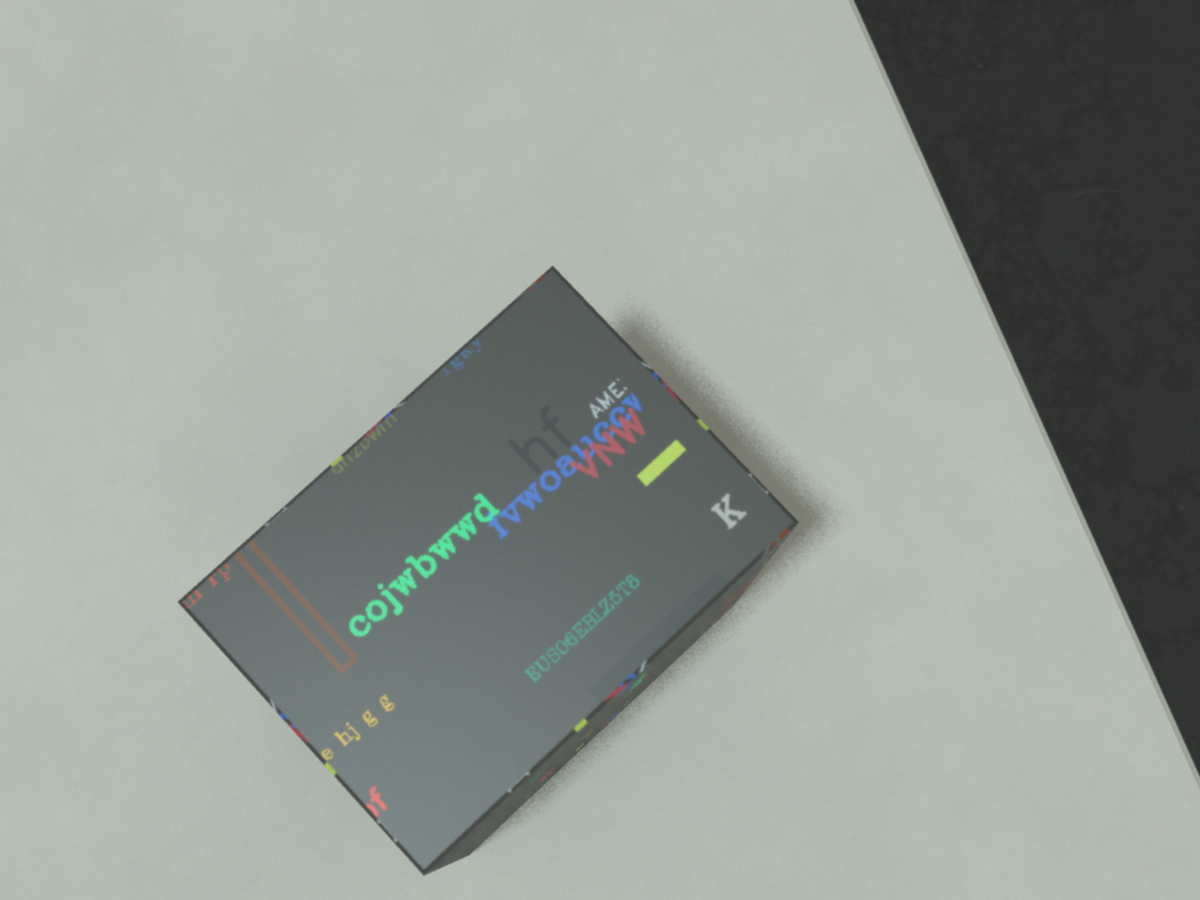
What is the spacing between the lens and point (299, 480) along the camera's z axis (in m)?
0.515

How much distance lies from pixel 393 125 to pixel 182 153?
0.057 m

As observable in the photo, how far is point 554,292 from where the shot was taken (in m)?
0.365

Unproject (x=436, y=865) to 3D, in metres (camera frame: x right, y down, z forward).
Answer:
(-0.029, 0.075, 0.354)

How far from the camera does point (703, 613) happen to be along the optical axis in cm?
36.0

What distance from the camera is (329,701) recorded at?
35.1 centimetres

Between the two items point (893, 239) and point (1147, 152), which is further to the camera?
point (1147, 152)

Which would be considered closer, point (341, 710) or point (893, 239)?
point (341, 710)

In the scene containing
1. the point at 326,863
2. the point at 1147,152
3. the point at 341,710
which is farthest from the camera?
the point at 1147,152

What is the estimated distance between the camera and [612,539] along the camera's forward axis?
357 millimetres

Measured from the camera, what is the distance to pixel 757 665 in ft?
1.666

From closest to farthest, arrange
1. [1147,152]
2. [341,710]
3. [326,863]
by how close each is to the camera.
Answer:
[341,710]
[326,863]
[1147,152]

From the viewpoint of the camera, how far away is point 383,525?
1.171 feet

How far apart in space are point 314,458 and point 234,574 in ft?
0.532

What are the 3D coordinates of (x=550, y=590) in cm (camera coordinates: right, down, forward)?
(-0.9, 2.5, 35.5)

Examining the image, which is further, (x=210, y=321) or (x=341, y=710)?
(x=210, y=321)

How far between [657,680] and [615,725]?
0.016 metres

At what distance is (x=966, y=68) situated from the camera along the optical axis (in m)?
1.288

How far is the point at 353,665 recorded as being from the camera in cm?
35.2

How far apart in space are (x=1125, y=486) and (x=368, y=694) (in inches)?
37.94

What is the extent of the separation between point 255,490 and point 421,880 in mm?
109

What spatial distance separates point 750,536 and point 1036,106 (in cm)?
99.2

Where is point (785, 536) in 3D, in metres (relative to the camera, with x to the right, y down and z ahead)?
(0.034, 0.016, 0.364)
